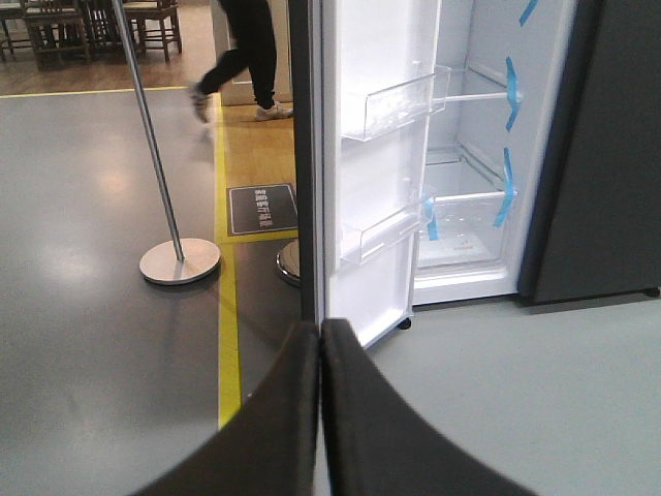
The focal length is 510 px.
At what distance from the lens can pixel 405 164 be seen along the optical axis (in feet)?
3.784

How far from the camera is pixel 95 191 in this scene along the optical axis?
2361 mm

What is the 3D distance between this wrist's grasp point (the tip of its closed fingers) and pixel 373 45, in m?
0.906

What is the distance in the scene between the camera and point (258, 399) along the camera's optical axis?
84 mm

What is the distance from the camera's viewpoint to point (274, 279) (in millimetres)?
1700

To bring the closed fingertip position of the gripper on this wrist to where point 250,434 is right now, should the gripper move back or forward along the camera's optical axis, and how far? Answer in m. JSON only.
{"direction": "back", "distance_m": 0.048}

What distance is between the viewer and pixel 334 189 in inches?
38.26

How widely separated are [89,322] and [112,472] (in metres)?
0.554

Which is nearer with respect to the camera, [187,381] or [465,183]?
[187,381]

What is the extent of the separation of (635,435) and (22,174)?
2704 mm

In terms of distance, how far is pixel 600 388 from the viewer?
126.4cm

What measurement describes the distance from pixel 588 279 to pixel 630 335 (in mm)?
182

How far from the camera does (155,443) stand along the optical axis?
1.158 m

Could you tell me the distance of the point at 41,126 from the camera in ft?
10.565

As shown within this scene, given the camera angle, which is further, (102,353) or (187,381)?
(102,353)

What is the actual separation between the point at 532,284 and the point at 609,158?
413 mm

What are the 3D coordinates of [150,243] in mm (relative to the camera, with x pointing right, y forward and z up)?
(-632, 1932, -61)

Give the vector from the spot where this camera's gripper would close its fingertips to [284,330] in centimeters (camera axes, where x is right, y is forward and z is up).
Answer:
(-9.7, 135.4, -26.8)

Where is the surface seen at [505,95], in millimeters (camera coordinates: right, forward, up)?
(515, 1407, 361)

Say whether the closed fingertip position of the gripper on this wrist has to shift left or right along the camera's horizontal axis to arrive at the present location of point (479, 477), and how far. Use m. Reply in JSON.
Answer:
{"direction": "right", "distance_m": 0.019}

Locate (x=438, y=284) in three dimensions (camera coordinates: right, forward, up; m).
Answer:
(0.356, 1.512, -0.171)

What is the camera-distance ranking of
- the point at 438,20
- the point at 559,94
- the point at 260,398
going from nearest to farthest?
the point at 260,398, the point at 438,20, the point at 559,94

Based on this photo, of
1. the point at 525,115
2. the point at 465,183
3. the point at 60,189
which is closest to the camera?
the point at 525,115

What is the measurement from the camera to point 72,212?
7.164 feet

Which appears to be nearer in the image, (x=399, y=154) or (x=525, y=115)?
(x=399, y=154)

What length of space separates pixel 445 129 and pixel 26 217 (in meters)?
1.727

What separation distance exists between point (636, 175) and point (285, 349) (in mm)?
1490
